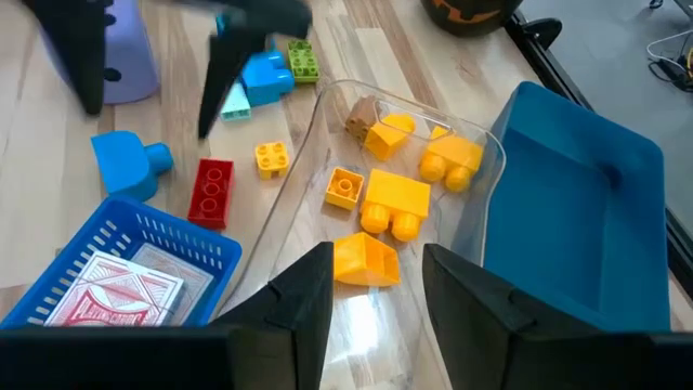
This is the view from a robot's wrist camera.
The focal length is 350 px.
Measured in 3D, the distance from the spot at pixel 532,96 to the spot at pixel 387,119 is eight inches.
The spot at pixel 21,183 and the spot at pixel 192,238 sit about seven inches from each other.
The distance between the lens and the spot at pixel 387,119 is sixteen inches.
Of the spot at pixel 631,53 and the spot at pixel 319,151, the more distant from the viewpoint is the spot at pixel 631,53.
